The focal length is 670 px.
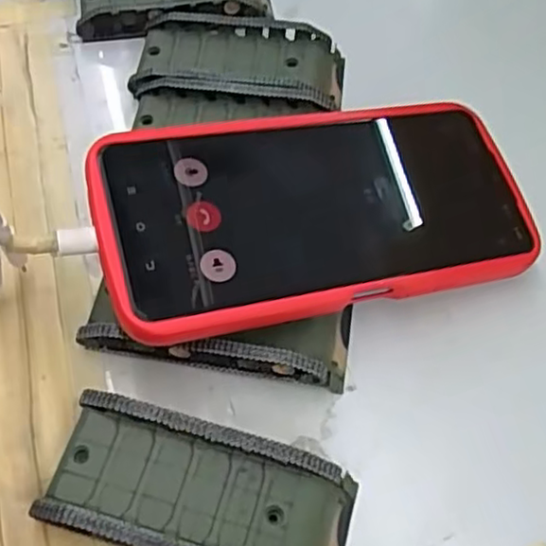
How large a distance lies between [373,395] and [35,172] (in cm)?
17.2

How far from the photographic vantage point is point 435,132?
287mm

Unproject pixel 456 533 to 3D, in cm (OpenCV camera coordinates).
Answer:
(6.2, 8.8, 22.7)

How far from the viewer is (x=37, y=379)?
23.9 cm

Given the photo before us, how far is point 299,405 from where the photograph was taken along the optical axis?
24.6 cm

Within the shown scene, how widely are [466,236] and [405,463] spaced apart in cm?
9.0

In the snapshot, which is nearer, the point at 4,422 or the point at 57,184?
the point at 4,422

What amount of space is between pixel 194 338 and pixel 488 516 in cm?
11.8

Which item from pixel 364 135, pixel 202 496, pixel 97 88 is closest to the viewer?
pixel 202 496

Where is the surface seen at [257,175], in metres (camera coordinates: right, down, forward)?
(-0.006, -0.037, 0.254)

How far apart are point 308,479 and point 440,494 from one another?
51 millimetres

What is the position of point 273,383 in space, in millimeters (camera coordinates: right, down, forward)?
(0, 41, 249)

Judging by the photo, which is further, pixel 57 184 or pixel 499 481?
pixel 57 184

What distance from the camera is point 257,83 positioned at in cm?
30.2

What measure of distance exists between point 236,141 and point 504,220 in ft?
0.366

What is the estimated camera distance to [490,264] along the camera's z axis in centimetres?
26.0

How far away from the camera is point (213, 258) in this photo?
0.233 metres

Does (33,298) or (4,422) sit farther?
(33,298)

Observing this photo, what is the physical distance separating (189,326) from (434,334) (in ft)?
0.335

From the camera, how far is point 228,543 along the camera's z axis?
20.8 centimetres

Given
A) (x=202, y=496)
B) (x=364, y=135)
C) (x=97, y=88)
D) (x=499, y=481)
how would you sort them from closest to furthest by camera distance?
(x=202, y=496)
(x=499, y=481)
(x=364, y=135)
(x=97, y=88)

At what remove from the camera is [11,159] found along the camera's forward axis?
0.957 feet

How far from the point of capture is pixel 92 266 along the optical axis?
27.4cm
